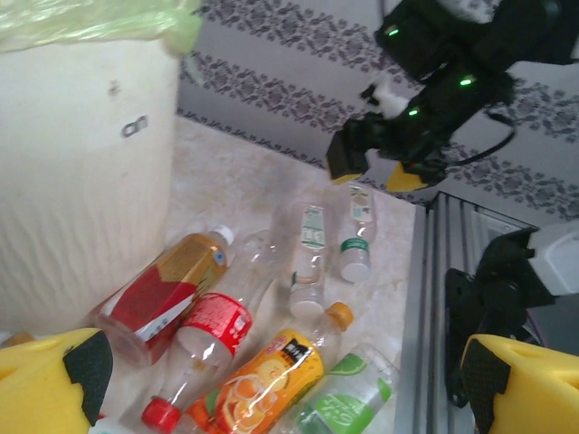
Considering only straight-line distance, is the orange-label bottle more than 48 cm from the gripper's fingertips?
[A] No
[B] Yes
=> [A] No
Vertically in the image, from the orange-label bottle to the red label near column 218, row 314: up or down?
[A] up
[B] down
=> [A] up
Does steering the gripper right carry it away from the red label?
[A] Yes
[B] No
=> [A] Yes
